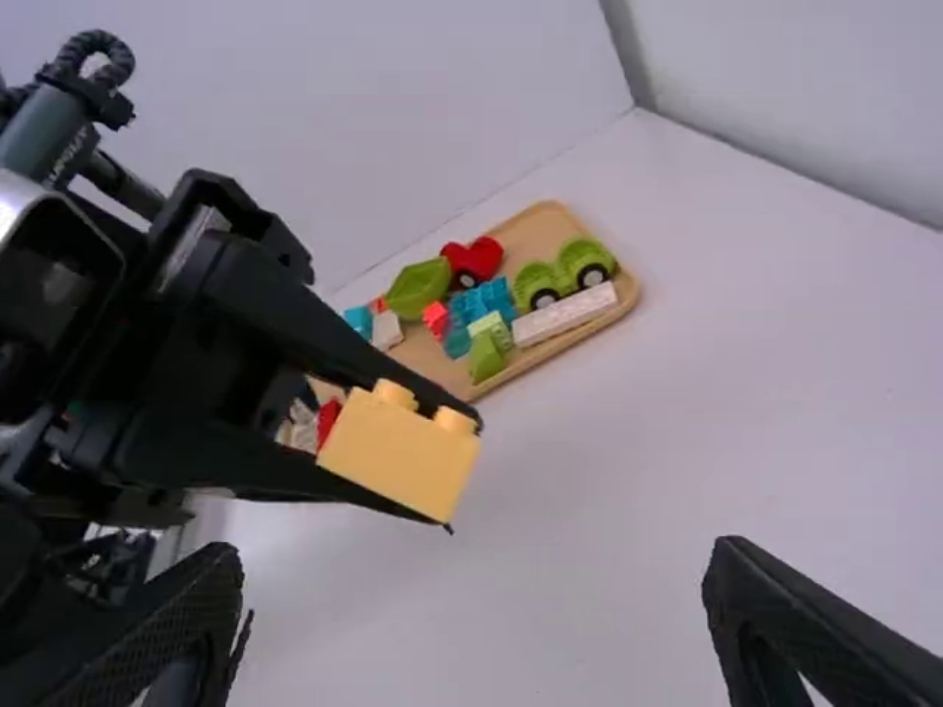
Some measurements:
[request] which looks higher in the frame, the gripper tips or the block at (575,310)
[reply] the block at (575,310)
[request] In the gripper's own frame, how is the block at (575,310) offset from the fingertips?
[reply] 3.4 inches right, then 4.3 inches down, then 16.0 inches forward
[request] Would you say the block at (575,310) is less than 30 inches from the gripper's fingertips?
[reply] yes
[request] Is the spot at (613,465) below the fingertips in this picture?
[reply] no
